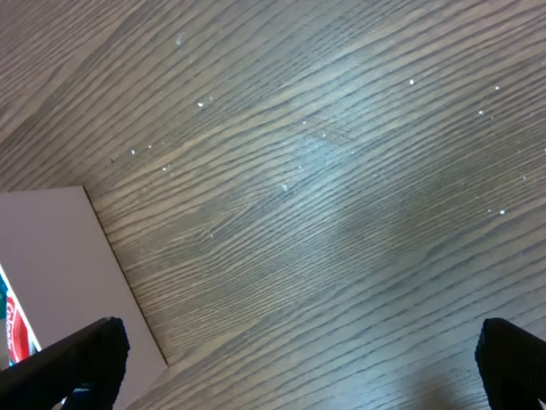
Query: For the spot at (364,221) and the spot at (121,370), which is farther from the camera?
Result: spot at (364,221)
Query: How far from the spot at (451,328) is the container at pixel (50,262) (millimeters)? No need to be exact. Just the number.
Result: 310
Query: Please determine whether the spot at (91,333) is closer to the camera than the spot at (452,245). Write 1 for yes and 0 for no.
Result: 1
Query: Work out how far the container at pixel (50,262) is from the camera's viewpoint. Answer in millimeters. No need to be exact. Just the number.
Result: 286
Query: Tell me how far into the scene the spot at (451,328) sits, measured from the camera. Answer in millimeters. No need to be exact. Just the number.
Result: 279
